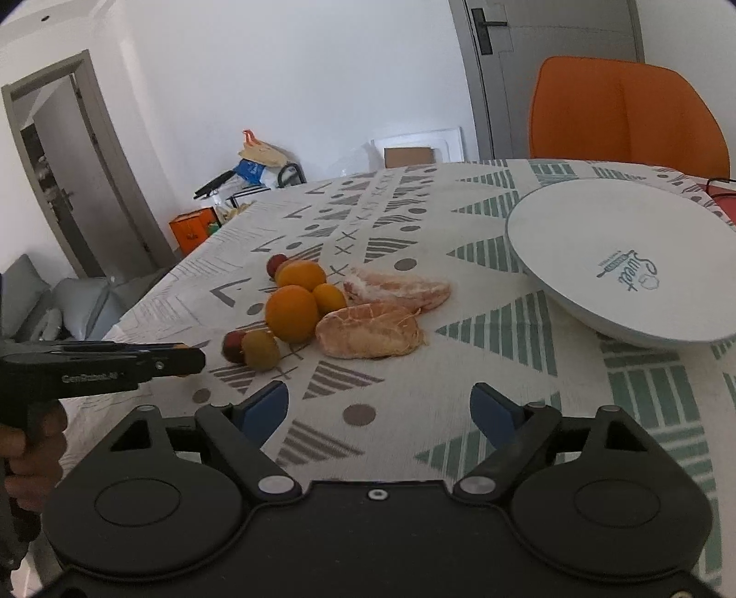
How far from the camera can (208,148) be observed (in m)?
1.918

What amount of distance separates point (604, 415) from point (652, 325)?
0.140 meters

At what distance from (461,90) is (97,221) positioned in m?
2.916

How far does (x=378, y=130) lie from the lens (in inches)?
62.84

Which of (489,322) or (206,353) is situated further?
(206,353)

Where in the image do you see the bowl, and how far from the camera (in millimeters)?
(612, 258), 221 millimeters

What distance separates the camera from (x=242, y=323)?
28.1 centimetres

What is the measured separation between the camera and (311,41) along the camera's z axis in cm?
134.2

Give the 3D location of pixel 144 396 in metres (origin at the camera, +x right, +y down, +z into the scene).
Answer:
(-0.196, 0.077, 0.232)

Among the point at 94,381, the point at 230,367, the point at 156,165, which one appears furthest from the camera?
the point at 156,165

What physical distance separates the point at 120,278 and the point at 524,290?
339.5 cm

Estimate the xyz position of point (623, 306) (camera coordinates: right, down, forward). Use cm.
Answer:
(16.0, 0.1, 18.3)

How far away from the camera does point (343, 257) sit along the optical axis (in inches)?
12.52

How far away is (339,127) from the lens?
5.388 ft

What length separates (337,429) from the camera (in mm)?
180

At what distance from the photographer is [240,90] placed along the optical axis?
5.271ft

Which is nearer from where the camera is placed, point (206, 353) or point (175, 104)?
point (206, 353)

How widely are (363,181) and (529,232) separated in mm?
312
